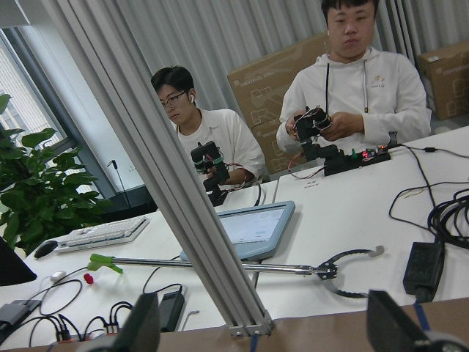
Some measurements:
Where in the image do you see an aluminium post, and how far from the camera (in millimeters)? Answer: (184,184), 425 millimeters
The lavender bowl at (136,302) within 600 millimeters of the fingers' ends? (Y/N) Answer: No lavender bowl in view
